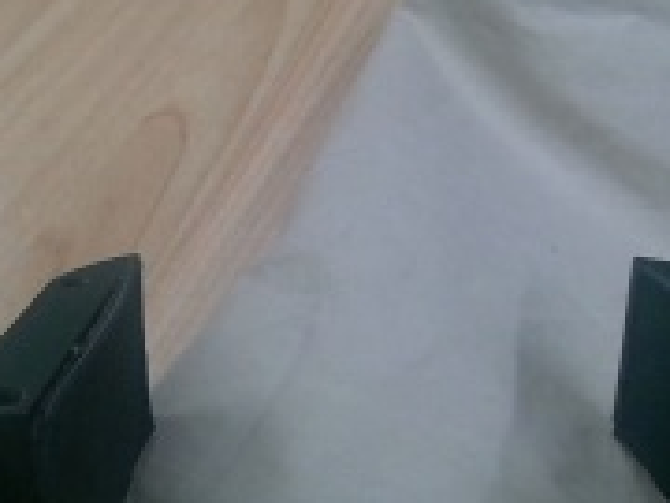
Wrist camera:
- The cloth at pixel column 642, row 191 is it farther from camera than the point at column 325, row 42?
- No.
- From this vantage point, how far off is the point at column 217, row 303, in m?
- 0.155 meters.
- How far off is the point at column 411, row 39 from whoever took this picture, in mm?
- 185 millimeters.
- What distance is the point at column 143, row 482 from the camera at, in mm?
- 113 millimeters.
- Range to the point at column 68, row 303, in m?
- 0.089 meters.
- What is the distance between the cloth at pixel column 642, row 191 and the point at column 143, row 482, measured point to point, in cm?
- 11.0 centimeters.
